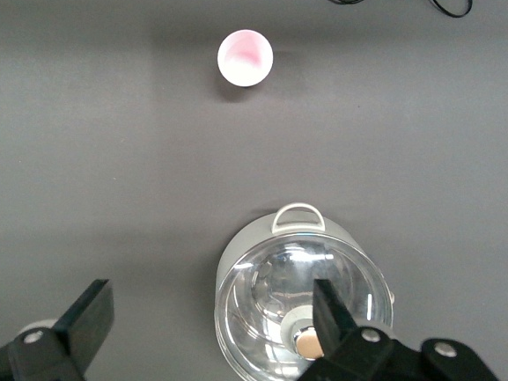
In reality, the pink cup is 7.7 centimetres wide.
